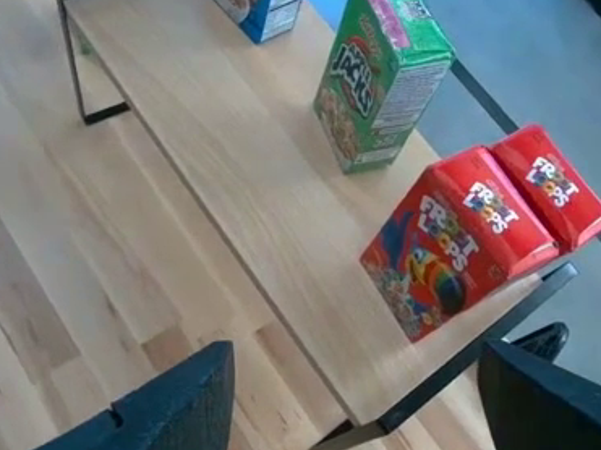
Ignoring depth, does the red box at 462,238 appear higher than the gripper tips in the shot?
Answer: yes
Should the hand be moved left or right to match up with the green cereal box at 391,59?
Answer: right
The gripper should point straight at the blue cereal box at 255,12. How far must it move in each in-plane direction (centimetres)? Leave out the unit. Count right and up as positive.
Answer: (-5.8, 10.4)
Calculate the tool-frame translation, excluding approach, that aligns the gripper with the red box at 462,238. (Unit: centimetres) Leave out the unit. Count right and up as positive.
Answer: (7.0, -2.8)
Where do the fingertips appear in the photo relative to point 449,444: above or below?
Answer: above
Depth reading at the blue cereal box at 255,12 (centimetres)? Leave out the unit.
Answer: 42.3
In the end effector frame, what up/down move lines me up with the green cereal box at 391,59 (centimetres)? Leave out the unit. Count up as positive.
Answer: 6.5
